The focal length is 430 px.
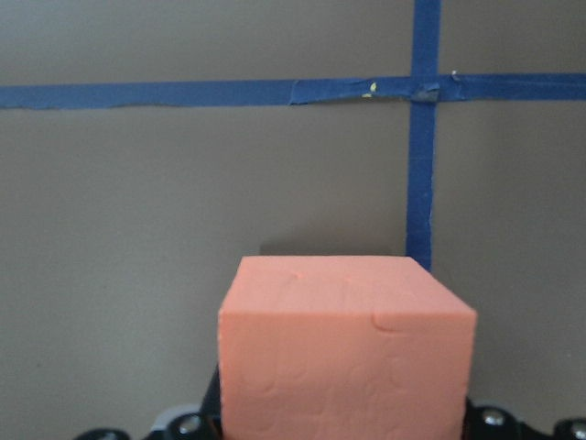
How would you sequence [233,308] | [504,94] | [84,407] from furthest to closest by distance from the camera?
[84,407], [504,94], [233,308]

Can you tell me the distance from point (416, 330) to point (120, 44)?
15.4cm

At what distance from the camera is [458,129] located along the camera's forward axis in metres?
0.162

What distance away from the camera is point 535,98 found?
159 mm

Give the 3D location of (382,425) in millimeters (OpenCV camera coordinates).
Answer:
(22, 51, 106)

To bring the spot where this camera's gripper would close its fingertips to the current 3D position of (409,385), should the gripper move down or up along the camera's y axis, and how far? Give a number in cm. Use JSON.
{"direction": "up", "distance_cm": 1.8}

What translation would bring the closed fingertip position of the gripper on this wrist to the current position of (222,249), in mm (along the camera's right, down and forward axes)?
(-41, -46, 11)

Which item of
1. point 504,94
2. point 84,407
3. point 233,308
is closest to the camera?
point 233,308

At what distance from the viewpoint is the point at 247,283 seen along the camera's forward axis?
0.123 m

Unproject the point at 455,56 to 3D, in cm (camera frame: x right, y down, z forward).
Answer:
(6.1, -6.2, 16.0)

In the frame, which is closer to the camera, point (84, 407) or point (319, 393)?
point (319, 393)

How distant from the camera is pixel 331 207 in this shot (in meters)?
0.167

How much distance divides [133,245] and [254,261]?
0.191ft

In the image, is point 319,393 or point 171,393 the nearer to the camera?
point 319,393

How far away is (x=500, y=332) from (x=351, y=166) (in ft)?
0.285

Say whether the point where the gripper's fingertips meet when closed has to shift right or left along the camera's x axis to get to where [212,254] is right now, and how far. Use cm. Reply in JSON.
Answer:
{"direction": "left", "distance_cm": 4.5}

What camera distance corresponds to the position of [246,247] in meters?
0.171

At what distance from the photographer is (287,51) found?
0.540 ft

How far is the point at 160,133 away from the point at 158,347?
3.46 inches

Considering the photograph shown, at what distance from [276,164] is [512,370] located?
123mm

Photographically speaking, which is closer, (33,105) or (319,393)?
(319,393)

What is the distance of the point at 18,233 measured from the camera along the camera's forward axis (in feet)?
0.583

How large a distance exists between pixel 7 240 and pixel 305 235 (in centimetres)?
12.5

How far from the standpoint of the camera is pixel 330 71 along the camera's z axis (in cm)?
16.4

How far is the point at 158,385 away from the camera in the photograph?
0.177m

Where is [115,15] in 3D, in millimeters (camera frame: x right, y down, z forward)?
(-71, -82, 169)

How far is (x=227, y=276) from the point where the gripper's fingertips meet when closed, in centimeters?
5.4
